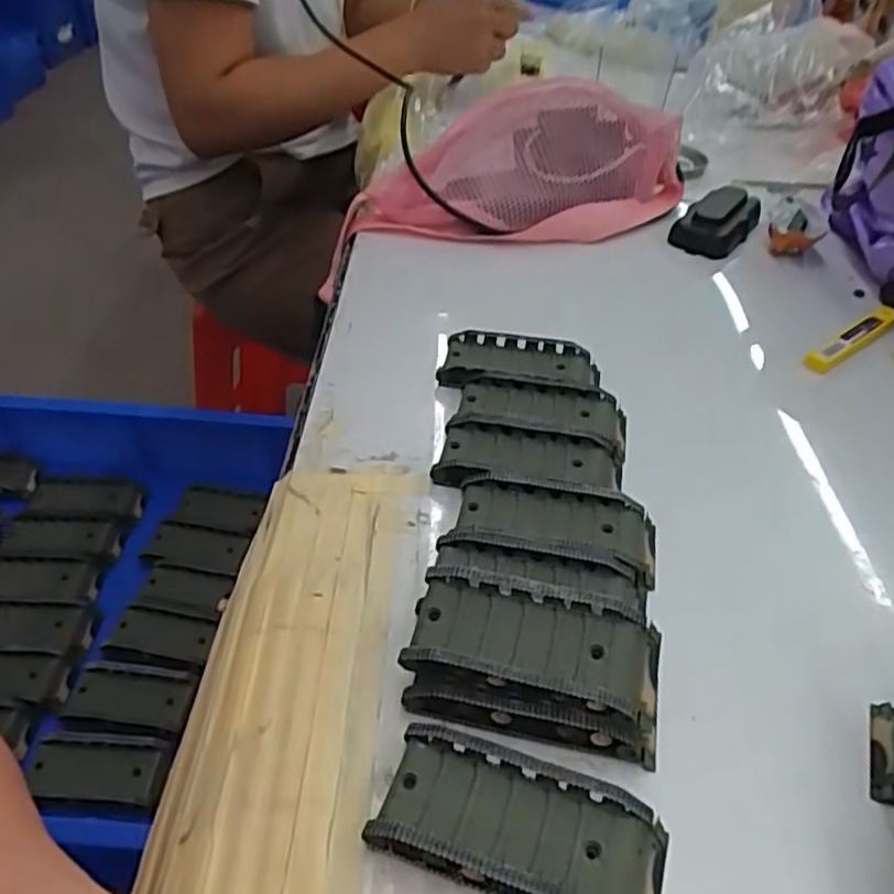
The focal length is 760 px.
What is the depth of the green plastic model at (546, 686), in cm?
29.9
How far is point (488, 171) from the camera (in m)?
0.578
